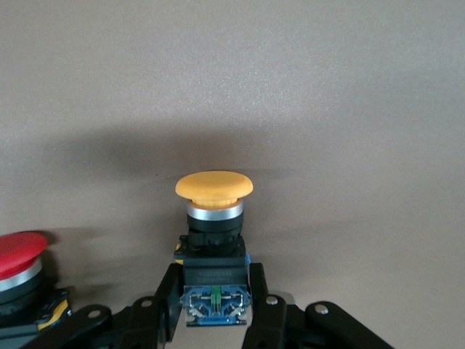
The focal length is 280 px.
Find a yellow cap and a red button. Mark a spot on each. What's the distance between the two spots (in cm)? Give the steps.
Yellow cap: at (215, 189), depth ≈ 14.4 cm
Red button: at (19, 247), depth ≈ 14.7 cm
Gap across the image ≈ 10.8 cm
Depth gap = 14.7 - 14.4 = 0.3 cm
Total distance = √(gap across the image² + depth gap²) = √(10.8² + 0.3²) = 10.8 cm
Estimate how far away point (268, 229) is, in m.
0.171
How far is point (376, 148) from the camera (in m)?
0.167
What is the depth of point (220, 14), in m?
0.146
